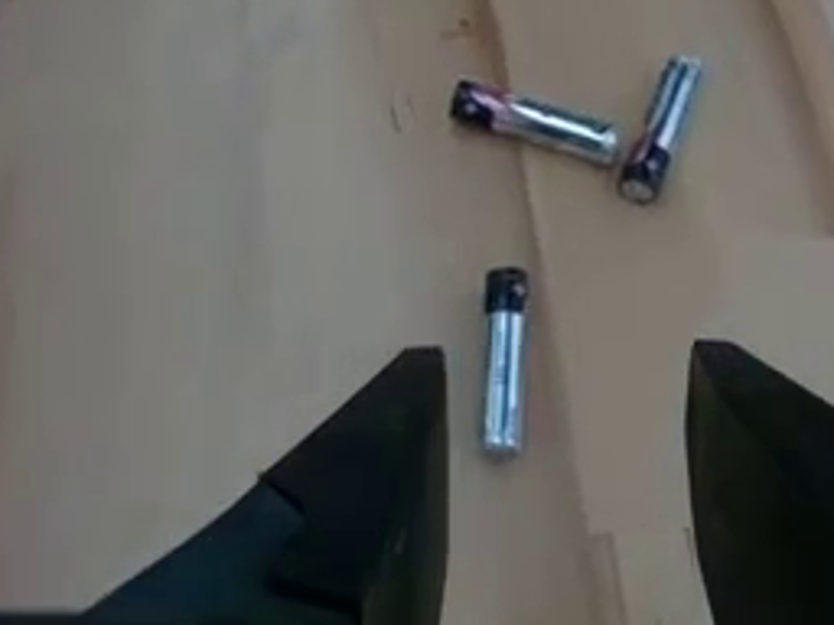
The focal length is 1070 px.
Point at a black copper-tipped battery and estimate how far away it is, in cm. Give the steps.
Location: (509, 281)
Opposite edges: (502, 457), (507, 268)
Size in the image = √((507 - 502)² + (457 - 268)²) = 189 px
Physical size ≈ 4.3 cm
Depth = focal length · physical size / size in the image = 1070 · 4.3 / 189 = 24.3 cm
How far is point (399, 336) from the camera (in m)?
0.246
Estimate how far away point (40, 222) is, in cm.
25.9
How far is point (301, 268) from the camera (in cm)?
25.5
